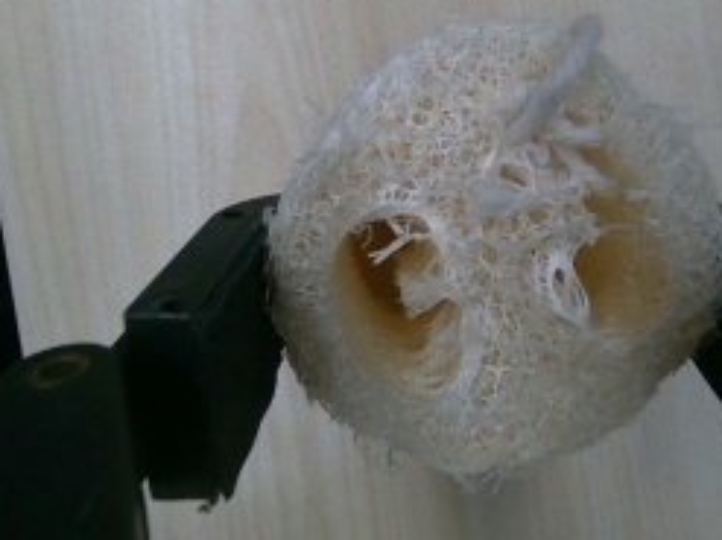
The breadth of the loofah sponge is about 2.1 inches.
